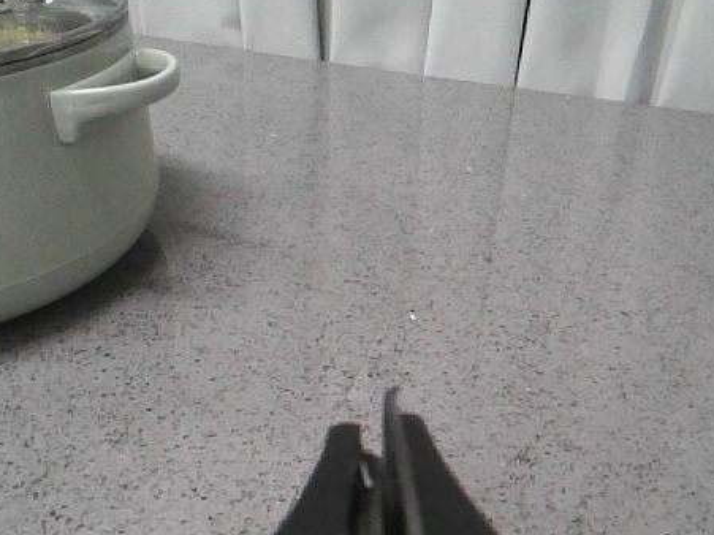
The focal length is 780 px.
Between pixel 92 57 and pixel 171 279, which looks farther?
pixel 171 279

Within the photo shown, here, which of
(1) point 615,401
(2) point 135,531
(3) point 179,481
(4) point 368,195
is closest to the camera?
(2) point 135,531

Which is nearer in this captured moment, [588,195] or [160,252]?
[160,252]

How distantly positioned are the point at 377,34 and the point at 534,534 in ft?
1.899

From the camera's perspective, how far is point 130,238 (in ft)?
1.433

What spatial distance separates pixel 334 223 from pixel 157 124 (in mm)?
218

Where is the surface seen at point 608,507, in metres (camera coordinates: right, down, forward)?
(0.102, 0.097, 0.317)

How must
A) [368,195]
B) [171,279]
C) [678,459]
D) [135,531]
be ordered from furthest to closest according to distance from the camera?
[368,195], [171,279], [678,459], [135,531]

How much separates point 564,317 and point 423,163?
21.0 cm

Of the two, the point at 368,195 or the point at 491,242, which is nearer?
the point at 491,242

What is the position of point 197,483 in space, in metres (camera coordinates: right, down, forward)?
(-0.065, 0.088, 0.320)

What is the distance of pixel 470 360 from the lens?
39.5cm

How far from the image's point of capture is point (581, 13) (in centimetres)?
70.8

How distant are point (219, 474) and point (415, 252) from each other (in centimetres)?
20.7

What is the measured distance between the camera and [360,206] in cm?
53.4

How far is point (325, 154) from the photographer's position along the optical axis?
607 mm

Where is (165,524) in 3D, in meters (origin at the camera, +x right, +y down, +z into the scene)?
(-0.074, 0.099, 0.302)

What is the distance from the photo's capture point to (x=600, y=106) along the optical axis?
28.49 inches

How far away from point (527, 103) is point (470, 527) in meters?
0.681

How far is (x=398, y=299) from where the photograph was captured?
0.439 m

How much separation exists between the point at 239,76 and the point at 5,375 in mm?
447

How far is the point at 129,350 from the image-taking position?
391 millimetres

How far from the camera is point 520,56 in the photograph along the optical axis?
74.8cm
